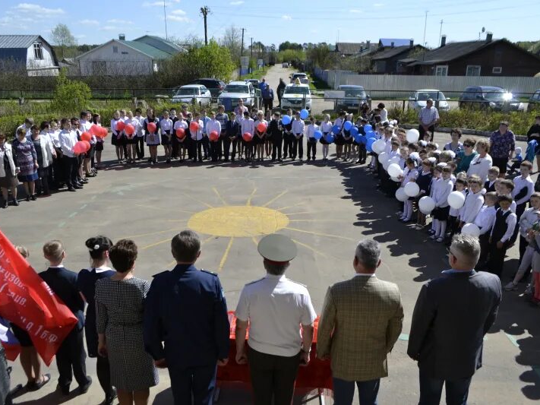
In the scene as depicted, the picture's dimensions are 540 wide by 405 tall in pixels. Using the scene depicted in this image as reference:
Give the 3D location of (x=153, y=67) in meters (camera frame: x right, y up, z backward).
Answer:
(-12.08, 14.05, -46.91)

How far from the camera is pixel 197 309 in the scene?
11.3ft

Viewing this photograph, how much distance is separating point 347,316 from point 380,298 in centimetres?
29

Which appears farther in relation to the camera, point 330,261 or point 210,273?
point 330,261

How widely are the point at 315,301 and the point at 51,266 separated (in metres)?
3.81

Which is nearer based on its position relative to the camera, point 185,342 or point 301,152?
point 185,342

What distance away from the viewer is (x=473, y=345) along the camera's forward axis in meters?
3.70

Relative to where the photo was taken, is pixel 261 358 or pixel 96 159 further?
pixel 96 159

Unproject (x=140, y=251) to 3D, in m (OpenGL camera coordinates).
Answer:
(-2.47, -0.94, -8.58)

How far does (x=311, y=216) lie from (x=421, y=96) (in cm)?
1926

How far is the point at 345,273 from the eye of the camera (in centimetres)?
778

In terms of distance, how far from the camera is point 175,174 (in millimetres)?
14602

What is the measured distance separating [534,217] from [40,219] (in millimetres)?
9942

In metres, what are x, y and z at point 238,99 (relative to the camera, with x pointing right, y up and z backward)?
(-1.87, 6.05, -26.45)

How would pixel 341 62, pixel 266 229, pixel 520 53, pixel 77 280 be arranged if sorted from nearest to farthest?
pixel 77 280
pixel 266 229
pixel 520 53
pixel 341 62

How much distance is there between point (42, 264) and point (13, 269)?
13.5 ft

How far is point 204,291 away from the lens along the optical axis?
3425 mm

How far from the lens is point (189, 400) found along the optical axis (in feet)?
12.0

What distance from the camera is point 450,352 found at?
3689 mm

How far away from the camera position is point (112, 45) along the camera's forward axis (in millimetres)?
58167

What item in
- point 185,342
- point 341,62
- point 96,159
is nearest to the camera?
point 185,342

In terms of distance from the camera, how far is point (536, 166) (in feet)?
51.7

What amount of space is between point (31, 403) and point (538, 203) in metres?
7.30
